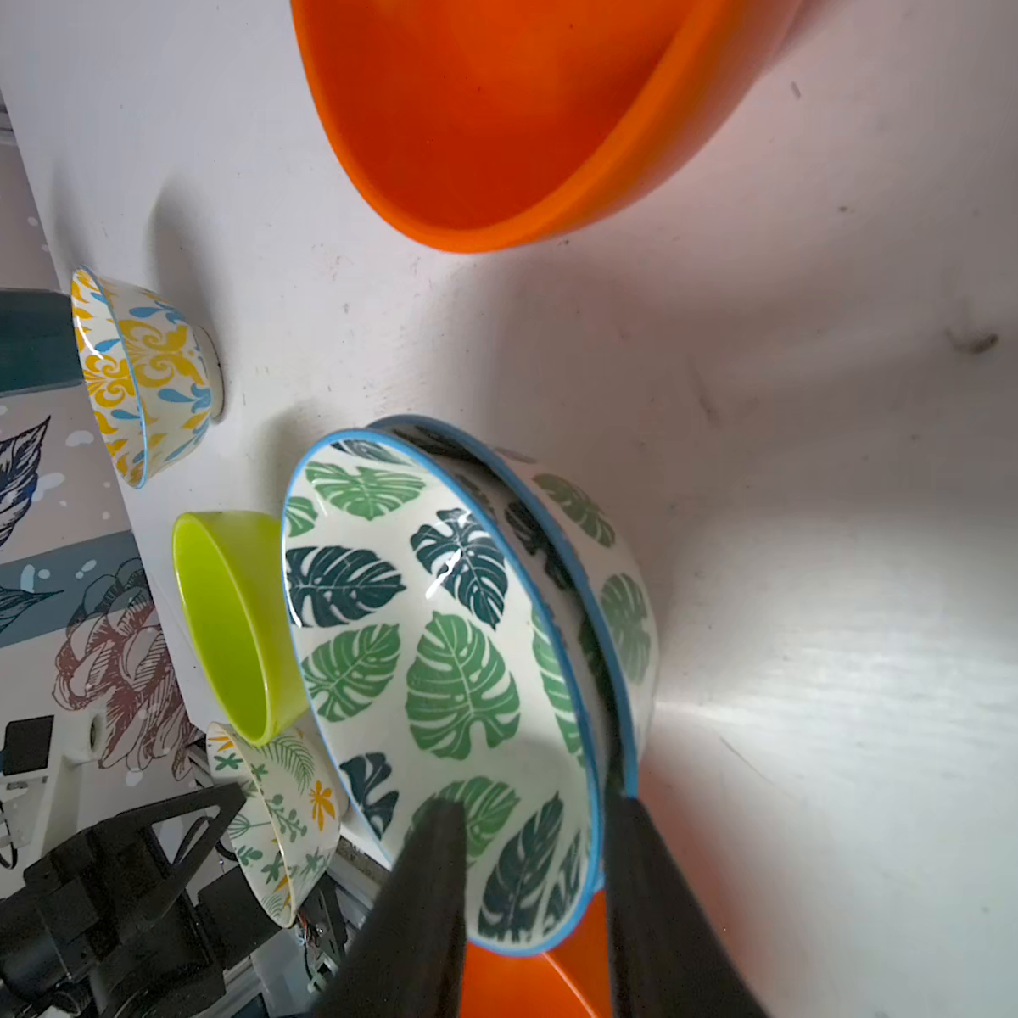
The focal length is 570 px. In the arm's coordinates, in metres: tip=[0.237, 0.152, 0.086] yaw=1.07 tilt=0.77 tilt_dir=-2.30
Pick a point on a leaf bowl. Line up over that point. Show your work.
Leaf bowl: at (446, 634)
Spot straight below the gripper: (740, 643)
Gap right in the image ≈ -0.088 m
Gap up in the image ≈ -0.021 m
Image right, in the arm's axes = (cos(yaw), sin(yaw)) = (cos(1.07), sin(1.07)) = (0.480, 0.877)
Image up, in the arm's axes = (-sin(yaw), cos(yaw)) = (-0.877, 0.480)
Move = gap right * image right + gap up * image up = -0.088 * (0.480, 0.877) + (-0.021) * (-0.877, 0.480) = (-0.024, -0.087) m
New position = tip + move = (0.237, 0.152) + (-0.024, -0.087) = (0.213, 0.065) m
Length of the move = sqrt((-0.024)^2 + (-0.087)^2) = 0.090 m
Lined up before moving (within 0.02 m)? 0.090 >= 0.02, so no
